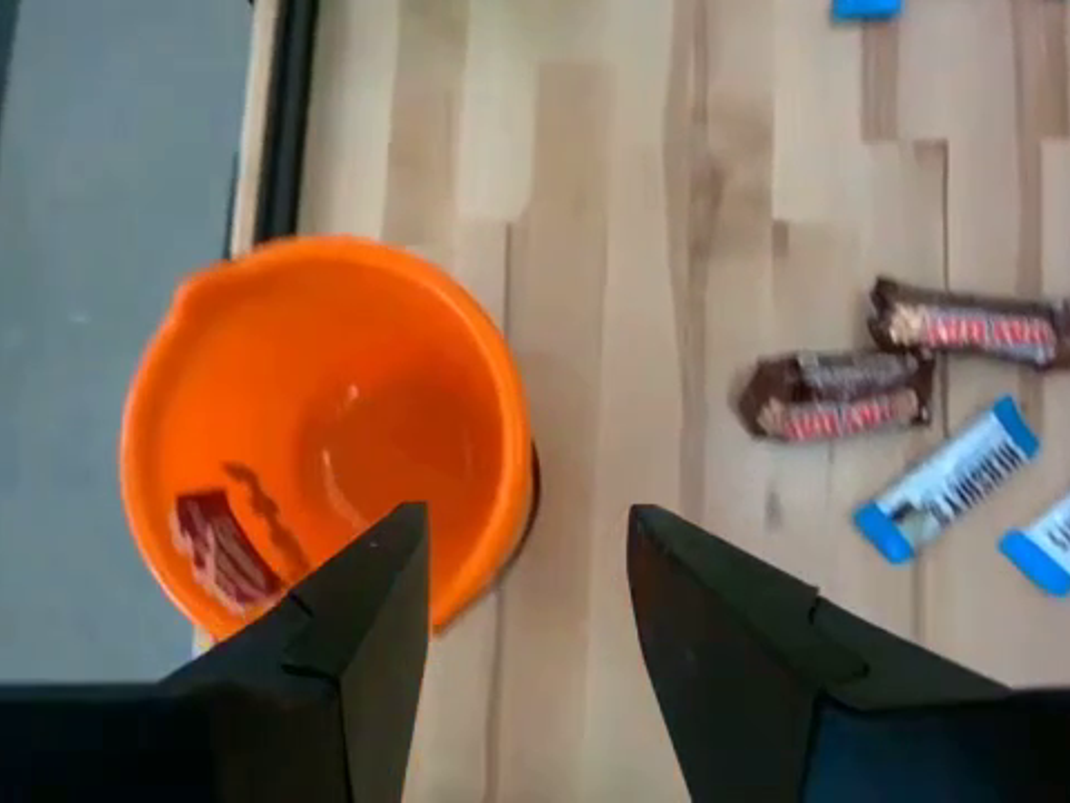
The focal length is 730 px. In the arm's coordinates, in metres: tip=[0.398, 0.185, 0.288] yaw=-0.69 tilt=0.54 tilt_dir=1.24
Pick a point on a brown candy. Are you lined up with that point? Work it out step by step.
Brown candy: at (1022, 331)
Going straight down, the gripper lands at: (599, 526)
Offset right in the image ≈ 0.205 m
Offset up in the image ≈ 0.093 m
Image right, in the arm's axes = (cos(yaw), sin(yaw)) = (cos(-0.69), sin(-0.69)) = (0.771, -0.637)
Image up, in the arm's axes = (-sin(yaw), cos(yaw)) = (0.637, 0.771)
Move = offset right * image right + offset up * image up = 0.205 * (0.771, -0.637) + 0.093 * (0.637, 0.771) = (0.217, -0.059) m
New position = tip + move = (0.398, 0.185) + (0.217, -0.059) = (0.615, 0.126) m
Distance to move = sqrt(0.217^2 + (-0.059)^2) = 0.225 m
Lined up (within 0.02 m)? 0.225 >= 0.02, so no
